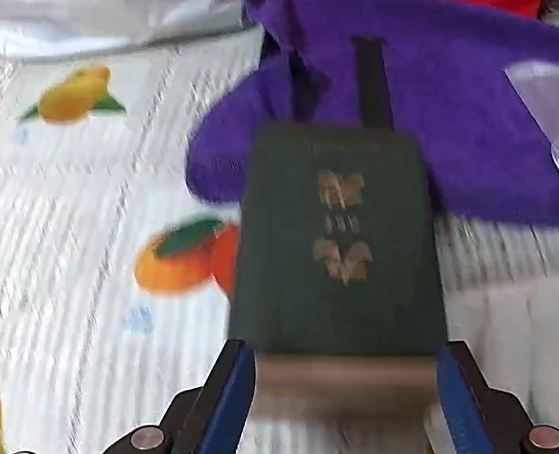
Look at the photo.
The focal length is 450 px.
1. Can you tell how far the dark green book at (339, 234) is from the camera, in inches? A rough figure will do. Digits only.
7
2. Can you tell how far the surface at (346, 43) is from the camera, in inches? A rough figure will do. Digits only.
13
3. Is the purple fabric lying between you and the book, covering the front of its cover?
No, the purple fabric is behind the book and leaves its cover visible.
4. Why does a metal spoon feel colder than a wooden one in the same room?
Metal conducts heat away from your hand faster than wood does.
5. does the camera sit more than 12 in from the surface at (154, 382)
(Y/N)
N
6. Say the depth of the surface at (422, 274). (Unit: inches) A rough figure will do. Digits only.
6
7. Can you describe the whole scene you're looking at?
A dark green book with gold-coloured decoration on its cover lies between my gripper's two fingers. It rests on a white tablecloth printed with colourful fruit. Behind it is a piece of purple fabric with a dark strip on it.
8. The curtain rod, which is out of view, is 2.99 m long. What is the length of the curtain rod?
2.99 m
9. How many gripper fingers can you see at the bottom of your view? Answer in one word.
Two
